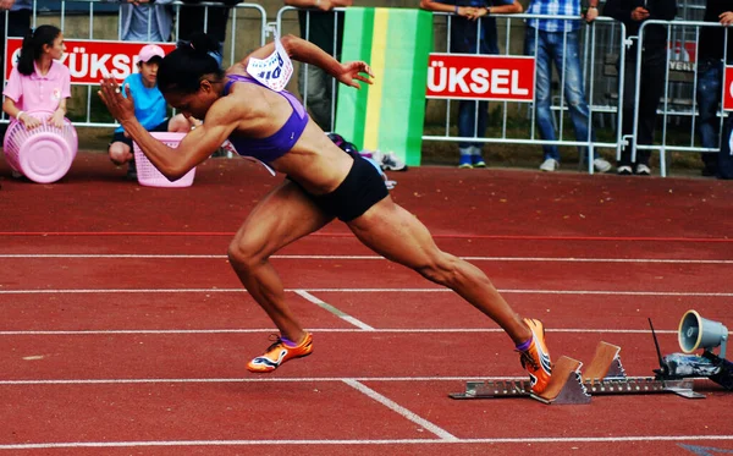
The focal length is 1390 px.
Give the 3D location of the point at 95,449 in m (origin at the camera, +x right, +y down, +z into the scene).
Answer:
(-1.12, 0.91, 5.75)

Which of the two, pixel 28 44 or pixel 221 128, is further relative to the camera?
pixel 28 44

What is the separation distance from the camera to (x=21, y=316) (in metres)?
8.50

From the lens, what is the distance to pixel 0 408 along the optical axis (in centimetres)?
637

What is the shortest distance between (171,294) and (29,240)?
229 cm

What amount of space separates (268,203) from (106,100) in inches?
39.9

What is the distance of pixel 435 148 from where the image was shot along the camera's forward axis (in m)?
17.6

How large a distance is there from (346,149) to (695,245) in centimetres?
556

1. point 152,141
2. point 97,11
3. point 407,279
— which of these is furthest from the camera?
point 97,11

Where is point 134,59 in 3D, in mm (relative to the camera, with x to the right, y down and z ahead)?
(-2497, -1818, 15016)

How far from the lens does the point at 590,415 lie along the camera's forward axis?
21.6ft

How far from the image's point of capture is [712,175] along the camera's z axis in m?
16.0

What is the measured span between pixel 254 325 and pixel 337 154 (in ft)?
6.74

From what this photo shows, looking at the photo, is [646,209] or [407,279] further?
[646,209]

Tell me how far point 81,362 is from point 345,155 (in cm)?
189

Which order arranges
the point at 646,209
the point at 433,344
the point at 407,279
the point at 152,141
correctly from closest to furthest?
1. the point at 152,141
2. the point at 433,344
3. the point at 407,279
4. the point at 646,209

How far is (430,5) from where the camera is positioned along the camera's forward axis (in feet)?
50.4

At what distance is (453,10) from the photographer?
15359 millimetres

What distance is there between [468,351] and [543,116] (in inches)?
319

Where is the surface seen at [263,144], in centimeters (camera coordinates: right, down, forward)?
(-49, -39, 656)

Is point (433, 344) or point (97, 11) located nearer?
point (433, 344)

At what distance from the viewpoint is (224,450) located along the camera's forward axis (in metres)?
5.77

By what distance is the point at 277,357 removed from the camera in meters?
7.04
